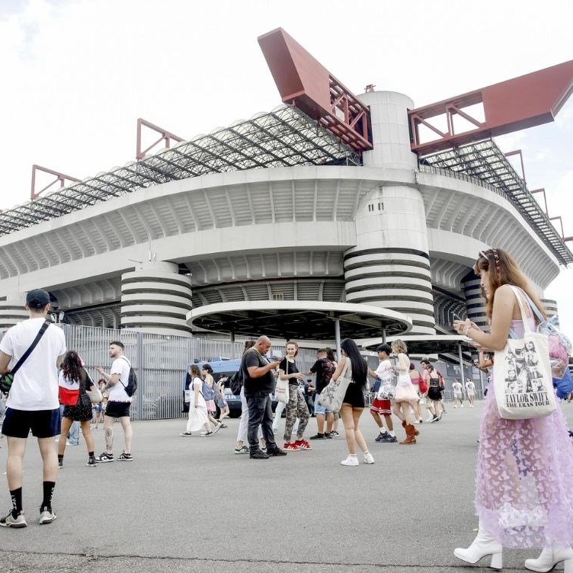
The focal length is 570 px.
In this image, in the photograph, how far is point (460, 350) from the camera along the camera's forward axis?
3938cm

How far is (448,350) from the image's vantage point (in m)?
42.5

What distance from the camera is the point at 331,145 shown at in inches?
1510

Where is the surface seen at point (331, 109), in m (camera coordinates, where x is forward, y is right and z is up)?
(33.23, 2.60, 10.33)

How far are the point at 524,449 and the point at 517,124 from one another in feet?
116

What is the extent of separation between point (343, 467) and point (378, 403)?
370cm

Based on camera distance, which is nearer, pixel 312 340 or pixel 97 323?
pixel 312 340

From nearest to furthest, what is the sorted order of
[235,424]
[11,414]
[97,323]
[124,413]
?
1. [11,414]
2. [124,413]
3. [235,424]
4. [97,323]

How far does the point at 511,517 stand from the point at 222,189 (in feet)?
120

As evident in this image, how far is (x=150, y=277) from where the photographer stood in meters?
40.3

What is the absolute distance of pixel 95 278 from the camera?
45.4 metres

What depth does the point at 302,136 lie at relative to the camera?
118 feet

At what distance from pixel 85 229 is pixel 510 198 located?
1406 inches

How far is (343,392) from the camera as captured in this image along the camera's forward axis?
7495 millimetres

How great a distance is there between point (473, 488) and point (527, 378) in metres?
3.01

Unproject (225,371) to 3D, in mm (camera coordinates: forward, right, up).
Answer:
(22336, -2405, -3331)

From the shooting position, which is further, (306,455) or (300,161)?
(300,161)

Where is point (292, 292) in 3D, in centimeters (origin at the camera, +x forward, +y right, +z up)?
(4247, 48, -48)

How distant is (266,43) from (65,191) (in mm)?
19840

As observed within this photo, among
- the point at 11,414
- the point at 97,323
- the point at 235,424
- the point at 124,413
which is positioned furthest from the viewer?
the point at 97,323

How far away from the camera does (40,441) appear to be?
4.71m

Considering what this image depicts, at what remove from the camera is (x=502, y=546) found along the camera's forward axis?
333 cm

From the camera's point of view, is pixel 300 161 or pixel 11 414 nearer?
pixel 11 414
